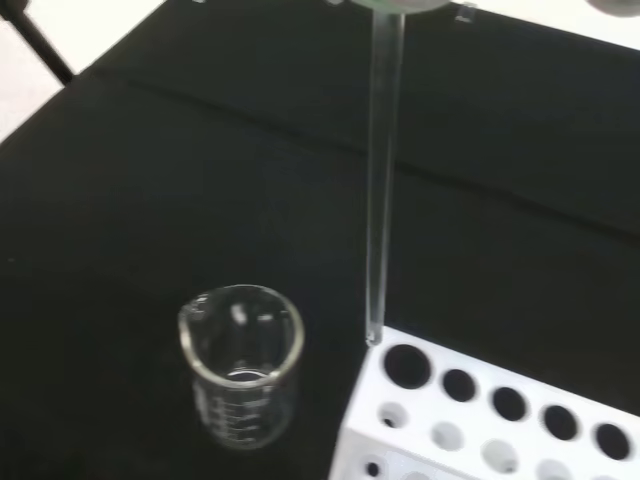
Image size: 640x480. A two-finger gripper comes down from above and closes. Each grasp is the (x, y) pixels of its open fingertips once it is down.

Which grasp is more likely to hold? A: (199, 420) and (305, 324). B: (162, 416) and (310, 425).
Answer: A

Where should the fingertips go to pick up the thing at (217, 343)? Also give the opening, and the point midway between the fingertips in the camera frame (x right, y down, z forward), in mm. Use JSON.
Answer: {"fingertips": [[165, 362], [314, 352]], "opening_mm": 90, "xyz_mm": [-50, 71, 374]}

